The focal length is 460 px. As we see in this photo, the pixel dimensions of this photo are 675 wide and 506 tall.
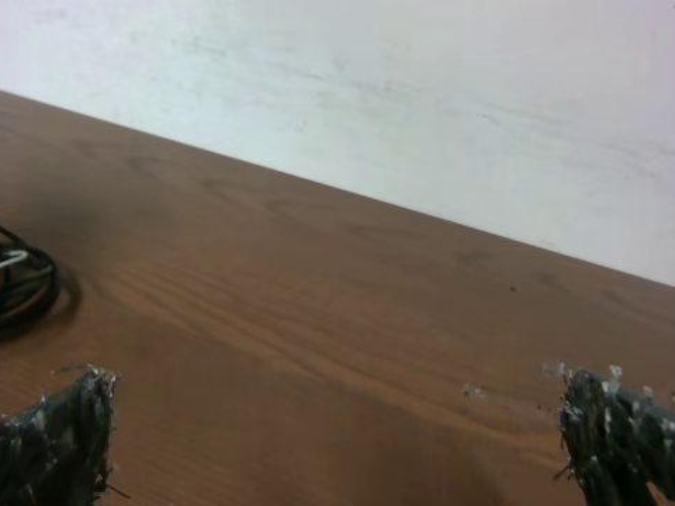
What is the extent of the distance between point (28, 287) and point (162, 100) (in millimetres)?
384

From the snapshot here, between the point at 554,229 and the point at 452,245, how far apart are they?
0.412 ft

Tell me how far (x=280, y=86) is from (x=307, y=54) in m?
0.05

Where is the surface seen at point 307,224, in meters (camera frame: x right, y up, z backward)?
(-0.035, 0.033, -0.530)

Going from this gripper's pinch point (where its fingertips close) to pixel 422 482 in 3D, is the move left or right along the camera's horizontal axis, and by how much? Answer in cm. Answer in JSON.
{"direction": "right", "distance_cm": 5.4}

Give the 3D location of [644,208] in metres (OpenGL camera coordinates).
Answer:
(0.343, 0.050, -0.514)

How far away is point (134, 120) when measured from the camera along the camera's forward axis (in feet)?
2.19

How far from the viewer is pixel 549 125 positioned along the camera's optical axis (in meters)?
0.51

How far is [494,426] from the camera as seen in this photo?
0.32m

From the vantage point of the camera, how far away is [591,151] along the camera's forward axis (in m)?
0.50

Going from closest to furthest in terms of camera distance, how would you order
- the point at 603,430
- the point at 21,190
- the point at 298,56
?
the point at 603,430 → the point at 21,190 → the point at 298,56

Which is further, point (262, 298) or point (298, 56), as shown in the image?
point (298, 56)

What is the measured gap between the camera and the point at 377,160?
57.9 centimetres

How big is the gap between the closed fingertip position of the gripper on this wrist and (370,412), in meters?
0.23

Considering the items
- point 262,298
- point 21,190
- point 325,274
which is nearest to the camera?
point 262,298

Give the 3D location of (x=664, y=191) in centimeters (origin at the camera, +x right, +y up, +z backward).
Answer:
(35.6, 6.7, -50.1)

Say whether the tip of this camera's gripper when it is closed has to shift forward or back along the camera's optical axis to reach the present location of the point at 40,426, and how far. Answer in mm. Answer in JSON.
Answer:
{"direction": "back", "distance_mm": 20}

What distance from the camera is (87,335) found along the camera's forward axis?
323mm

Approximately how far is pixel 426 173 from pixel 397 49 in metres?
0.15

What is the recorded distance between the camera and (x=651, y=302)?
0.52 meters

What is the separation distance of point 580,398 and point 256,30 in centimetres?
57.7

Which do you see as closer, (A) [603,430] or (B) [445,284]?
(A) [603,430]

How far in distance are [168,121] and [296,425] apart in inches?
20.25

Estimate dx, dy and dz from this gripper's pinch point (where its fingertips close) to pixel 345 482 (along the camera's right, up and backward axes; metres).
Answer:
(0.007, -0.099, -0.170)

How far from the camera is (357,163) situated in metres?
0.59

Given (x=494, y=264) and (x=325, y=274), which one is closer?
(x=325, y=274)

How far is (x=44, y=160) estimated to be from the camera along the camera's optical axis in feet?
1.79
